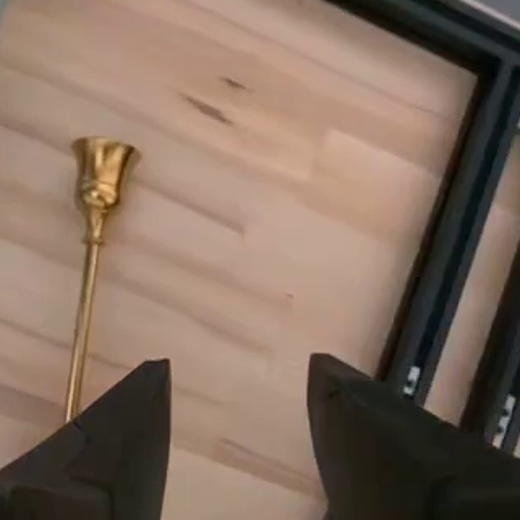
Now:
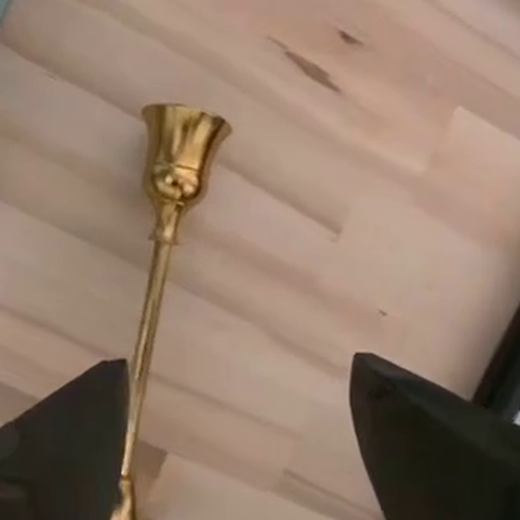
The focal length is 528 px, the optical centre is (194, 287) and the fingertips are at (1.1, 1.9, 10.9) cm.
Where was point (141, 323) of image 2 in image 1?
[79, 311]
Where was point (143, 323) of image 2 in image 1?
[81, 311]
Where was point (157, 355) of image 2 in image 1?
[93, 338]
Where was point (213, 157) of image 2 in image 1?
[128, 175]
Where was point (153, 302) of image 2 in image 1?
[88, 294]
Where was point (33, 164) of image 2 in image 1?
out of view
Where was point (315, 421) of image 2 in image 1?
[239, 393]
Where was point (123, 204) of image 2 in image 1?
[65, 222]
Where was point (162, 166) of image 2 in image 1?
[88, 183]
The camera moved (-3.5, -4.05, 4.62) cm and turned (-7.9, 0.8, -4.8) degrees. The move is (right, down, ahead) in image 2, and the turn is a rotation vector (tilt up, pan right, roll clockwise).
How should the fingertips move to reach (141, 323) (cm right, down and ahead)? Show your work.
In image 1: (79, 311)
Lens distortion: small
Without the rotation = (79, 311) rotated by (7.9, -0.8, 4.8) degrees = (72, 228)
Shift in y = 228 - 323 = -95 px
Pixels from centre = 228 - 287 = -59 px
Depth = (focal length * move down - pixels from centre * move ahead) / shift = (528 * (-4.05) - (-59) * 4.62) / (-95) = (-2138.4 - (-272.58)) / (-95) = -1865.82 / (-95) = 19.6 cm
Right of the camera = (x - centre x) * depth / focal length = (141 - 194) * 19.6 / 528 = -2.0 cm
Down from the camera = (y - centre y) * depth / focal length = (323 - 287) * 19.6 / 528 = 1.3 cm
From the fingertips = (right, down, depth) - fingertips = (-2.0, 1.3, 19.6) - (1.1, 1.9, 10.9) = (-3.1, -0.6, 8.7) cm
Would the fingertips close on that exact spot? no
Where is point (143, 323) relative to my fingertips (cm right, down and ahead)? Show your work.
In image 1: (81, 311)
Lens distortion: small
Without the rotation = (81, 311) rotated by (7.9, -0.8, 4.8) degrees = (74, 228)
Shift in y = 228 - 323 = -95 px
Pixels from centre = 228 - 287 = -59 px
Depth = (focal length * move down - pixels from centre * move ahead) / shift = (528 * (-4.05) - (-59) * 4.62) / (-95) = (-2138.4 - (-272.58)) / (-95) = -1865.82 / (-95) = 19.6 cm
Right of the camera = (x - centre x) * depth / focal length = (143 - 194) * 19.6 / 528 = -1.9 cm
Down from the camera = (y - centre y) * depth / focal length = (323 - 287) * 19.6 / 528 = 1.3 cm
From the fingertips = (right, down, depth) - fingertips = (-1.9, 1.3, 19.6) - (1.1, 1.9, 10.9) = (-3.0, -0.6, 8.7) cm
Would the fingertips close on that exact spot? no
